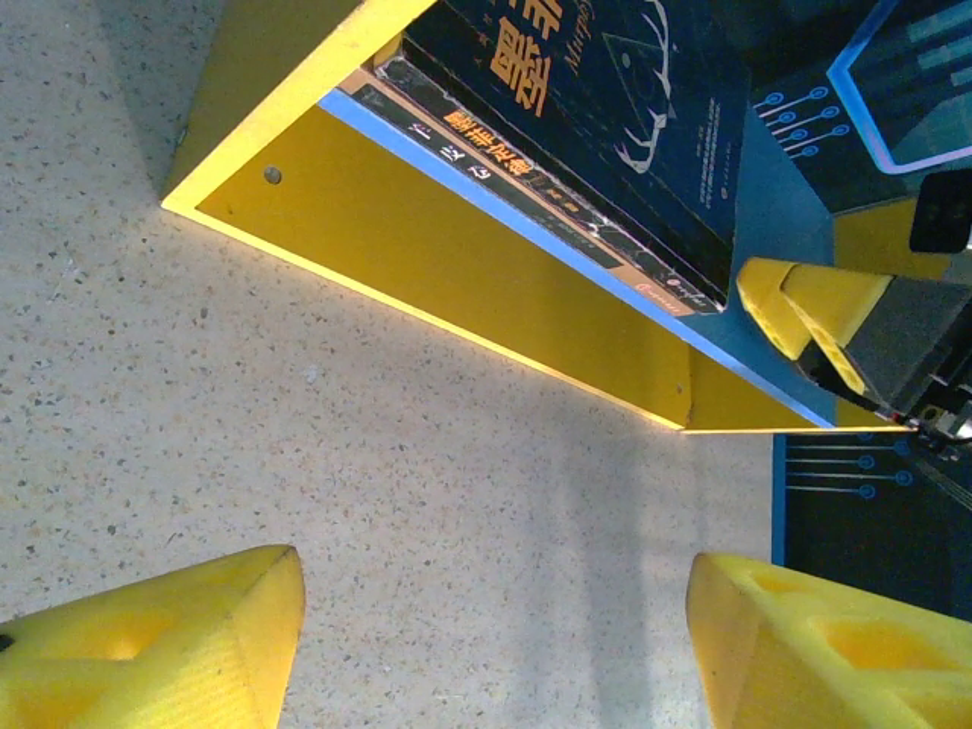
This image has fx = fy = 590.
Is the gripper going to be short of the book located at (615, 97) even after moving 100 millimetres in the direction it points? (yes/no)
Yes
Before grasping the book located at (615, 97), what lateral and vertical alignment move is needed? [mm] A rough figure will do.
49 millimetres right, 60 millimetres up
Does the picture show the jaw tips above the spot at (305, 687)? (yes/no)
Yes
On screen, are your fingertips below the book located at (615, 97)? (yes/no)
Yes
